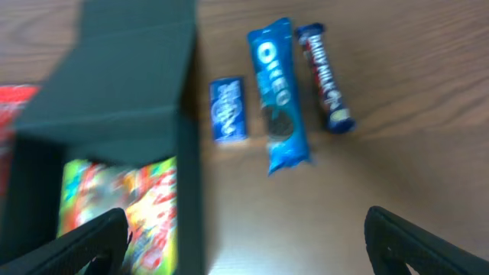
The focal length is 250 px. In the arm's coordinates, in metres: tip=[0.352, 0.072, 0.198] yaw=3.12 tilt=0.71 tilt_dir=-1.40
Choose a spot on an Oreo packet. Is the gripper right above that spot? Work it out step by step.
Oreo packet: at (269, 39)
Going straight down, the gripper lands at: (270, 211)
Offset right in the picture ≈ 0.005 m
Offset up in the picture ≈ 0.202 m
Picture right, in the arm's axes = (cos(yaw), sin(yaw)) = (cos(3.12), sin(3.12)) = (-1.000, 0.022)
Picture up, in the arm's axes = (-sin(yaw), cos(yaw)) = (-0.022, -1.000)
Move = offset right × picture right + offset up × picture up = 0.005 × (-1.000, 0.022) + 0.202 × (-0.022, -1.000) = (-0.009, -0.202) m
Goal = tip + move = (0.352, 0.072) + (-0.009, -0.202) = (0.343, -0.130) m
Length of the move = √((-0.009)² + (-0.202)²) = 0.202 m
Lined up (within 0.02 m)? 0.202 ≥ 0.02, so no
